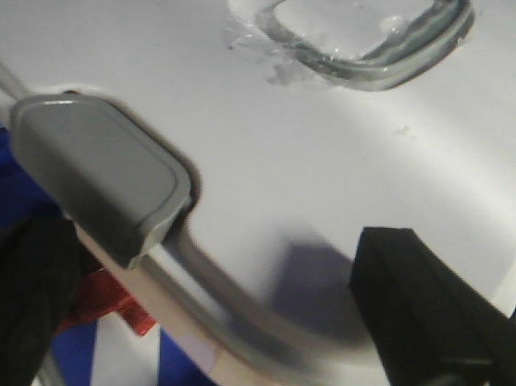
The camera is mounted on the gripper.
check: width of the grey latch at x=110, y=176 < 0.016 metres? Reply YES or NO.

NO

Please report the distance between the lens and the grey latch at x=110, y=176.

Close to 12.7 centimetres.

